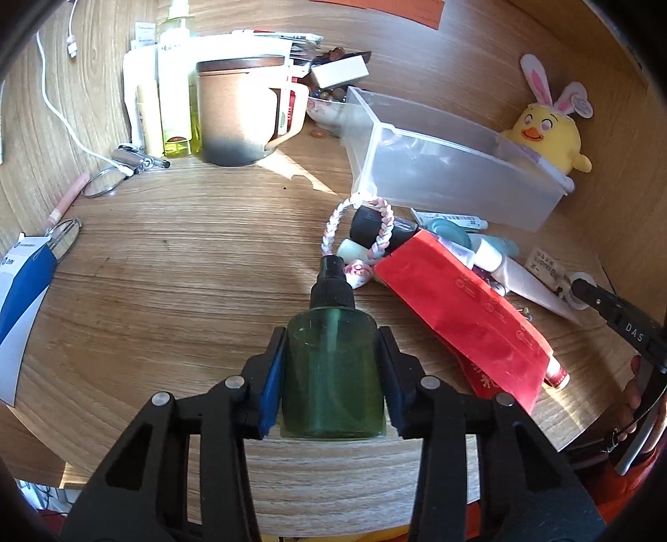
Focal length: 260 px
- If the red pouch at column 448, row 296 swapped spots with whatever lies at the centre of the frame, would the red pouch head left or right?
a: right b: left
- b
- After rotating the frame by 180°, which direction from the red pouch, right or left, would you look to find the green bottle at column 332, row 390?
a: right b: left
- a
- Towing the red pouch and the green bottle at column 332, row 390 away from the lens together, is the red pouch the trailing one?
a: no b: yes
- a
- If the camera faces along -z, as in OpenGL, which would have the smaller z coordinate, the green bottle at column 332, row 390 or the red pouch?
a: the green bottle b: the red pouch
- b
